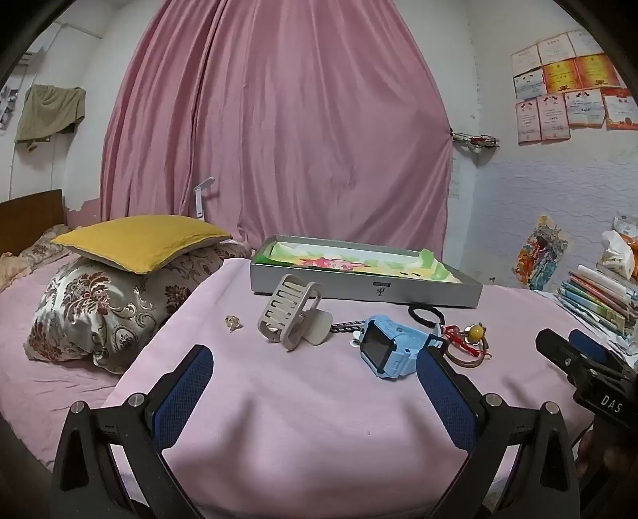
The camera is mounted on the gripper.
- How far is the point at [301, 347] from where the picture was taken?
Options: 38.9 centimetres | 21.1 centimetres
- 21.1 centimetres
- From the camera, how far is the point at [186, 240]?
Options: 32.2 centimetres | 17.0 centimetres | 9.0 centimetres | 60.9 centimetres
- 60.9 centimetres
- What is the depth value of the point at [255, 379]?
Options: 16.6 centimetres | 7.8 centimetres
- 16.6 centimetres
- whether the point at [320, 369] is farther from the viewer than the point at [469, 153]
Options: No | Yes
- No
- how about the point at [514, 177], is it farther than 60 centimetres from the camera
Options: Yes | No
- Yes
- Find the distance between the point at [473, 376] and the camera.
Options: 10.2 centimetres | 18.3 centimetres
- 18.3 centimetres
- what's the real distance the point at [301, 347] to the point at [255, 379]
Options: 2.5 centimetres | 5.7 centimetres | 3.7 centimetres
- 5.7 centimetres
